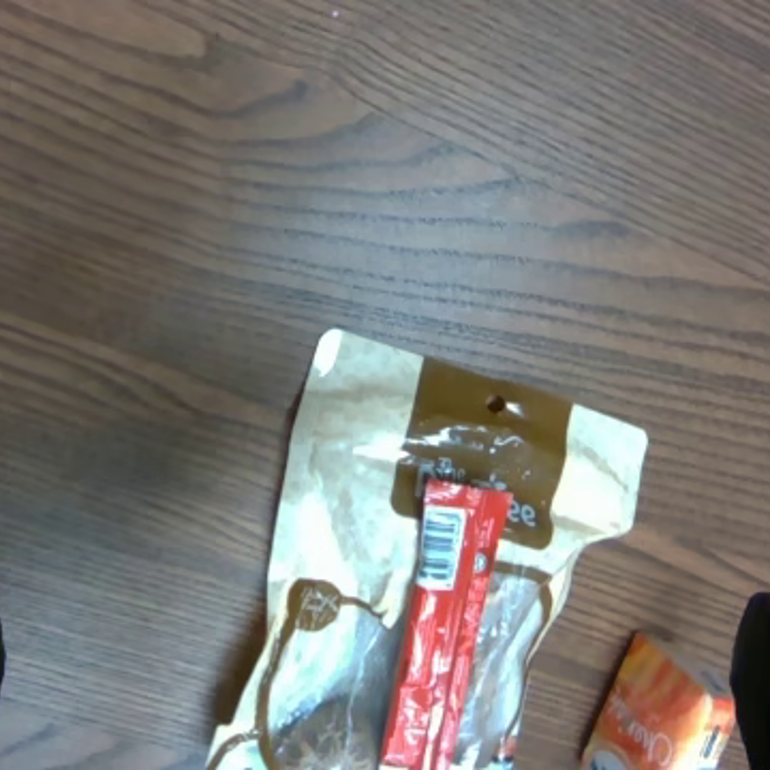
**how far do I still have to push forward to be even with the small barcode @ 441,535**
141 mm

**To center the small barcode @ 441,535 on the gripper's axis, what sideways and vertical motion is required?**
Right by 33 mm, down by 95 mm

